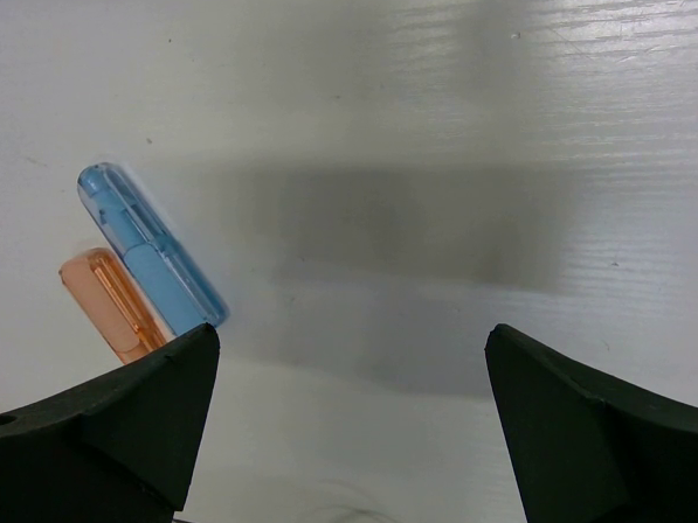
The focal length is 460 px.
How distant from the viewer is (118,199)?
0.188 m

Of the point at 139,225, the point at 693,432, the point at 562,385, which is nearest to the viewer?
the point at 693,432

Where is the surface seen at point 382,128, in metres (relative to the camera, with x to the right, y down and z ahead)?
(0.012, -0.045, 0.156)

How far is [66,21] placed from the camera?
17.2cm

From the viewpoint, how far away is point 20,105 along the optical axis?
193 mm

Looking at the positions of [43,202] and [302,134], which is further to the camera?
[43,202]

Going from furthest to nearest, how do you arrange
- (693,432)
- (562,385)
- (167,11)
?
(167,11), (562,385), (693,432)

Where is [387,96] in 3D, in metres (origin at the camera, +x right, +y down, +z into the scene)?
(0.013, -0.054, 0.151)

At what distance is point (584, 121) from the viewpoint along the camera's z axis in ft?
0.453

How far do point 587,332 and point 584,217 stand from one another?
0.146 ft

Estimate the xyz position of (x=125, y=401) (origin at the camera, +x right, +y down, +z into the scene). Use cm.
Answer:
(-4.3, 2.7, 8.9)

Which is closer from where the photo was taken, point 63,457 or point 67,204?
point 63,457

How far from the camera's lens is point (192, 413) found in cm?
12.5

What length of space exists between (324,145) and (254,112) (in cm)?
2.8

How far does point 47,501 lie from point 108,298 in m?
0.160

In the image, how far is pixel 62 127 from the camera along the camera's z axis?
0.629 ft

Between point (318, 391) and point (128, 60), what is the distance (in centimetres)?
15.7

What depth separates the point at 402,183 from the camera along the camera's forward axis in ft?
0.531

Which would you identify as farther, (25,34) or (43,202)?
(43,202)

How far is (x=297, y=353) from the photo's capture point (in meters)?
0.207

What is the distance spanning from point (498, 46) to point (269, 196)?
9.5 centimetres

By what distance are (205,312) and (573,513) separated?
0.157m

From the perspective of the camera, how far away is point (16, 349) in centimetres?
26.3
